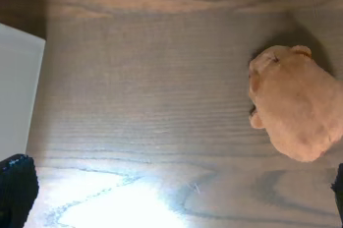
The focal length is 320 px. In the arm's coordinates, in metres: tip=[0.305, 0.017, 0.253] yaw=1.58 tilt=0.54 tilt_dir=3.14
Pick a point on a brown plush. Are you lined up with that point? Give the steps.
Brown plush: pixel (301, 101)
Going straight down, the gripper lands at: (182, 126)
Gap right in the picture ≈ 0.104 m
Gap up in the picture ≈ 0.027 m
Picture right, in the arm's axes = (cos(yaw), sin(yaw)) = (cos(1.58), sin(1.58)) = (-0.009, 1.000)
Picture up, in the arm's axes = (-sin(yaw), cos(yaw)) = (-1.000, -0.009)
Move = gap right × picture right + gap up × picture up = 0.104 × (-0.009, 1.000) + 0.027 × (-1.000, -0.009) = (-0.028, 0.104) m
New position = tip + move = (0.305, 0.017) + (-0.028, 0.104) = (0.277, 0.121) m
Length of the move = √((-0.028)² + 0.104²) = 0.108 m
Lined up (within 0.02 m)? 0.108 ≥ 0.02, so no
